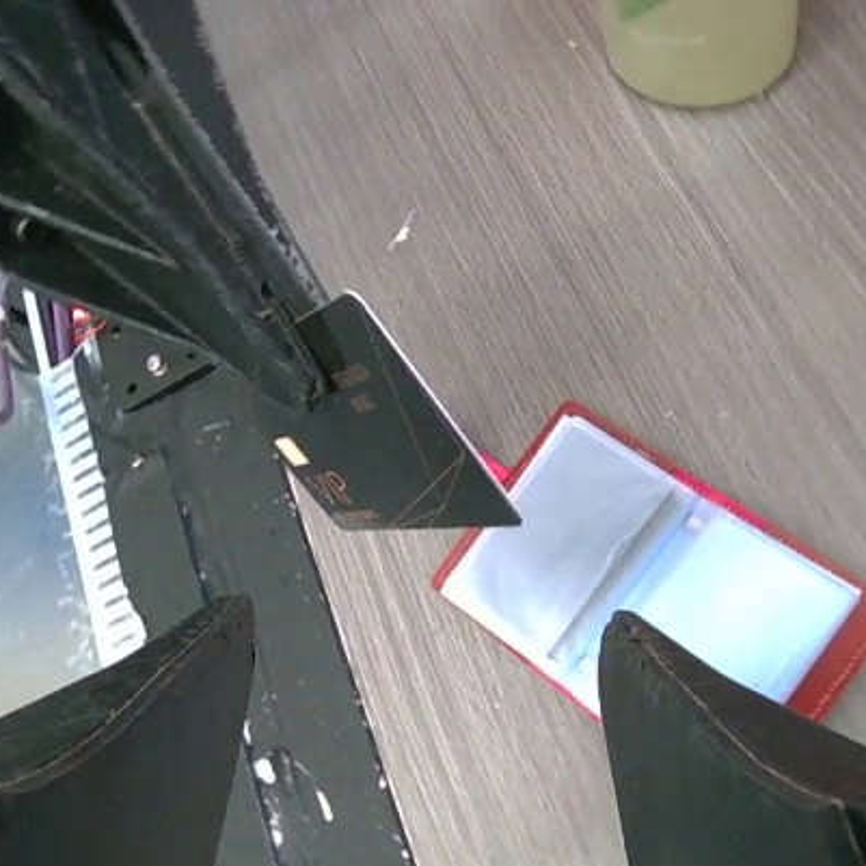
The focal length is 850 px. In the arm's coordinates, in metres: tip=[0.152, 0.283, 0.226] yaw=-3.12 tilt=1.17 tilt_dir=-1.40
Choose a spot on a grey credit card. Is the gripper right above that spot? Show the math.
Grey credit card: pixel (383, 458)
Spot straight below the gripper: (609, 696)
Gap right in the picture ≈ -0.013 m
Gap up in the picture ≈ 0.036 m
Picture right, in the arm's axes = (cos(yaw), sin(yaw)) = (cos(-3.12), sin(-3.12)) = (-1.000, -0.022)
Picture up, in the arm's axes = (-sin(yaw), cos(yaw)) = (0.022, -1.000)
Move = gap right · picture right + gap up · picture up = -0.013 · (-1.000, -0.022) + 0.036 · (0.022, -1.000) = (0.014, -0.036) m
New position = tip + move = (0.152, 0.283) + (0.014, -0.036) = (0.166, 0.247) m
Distance to move = √(0.014² + (-0.036)²) = 0.039 m
Lined up (within 0.02 m)? 0.039 ≥ 0.02, so no
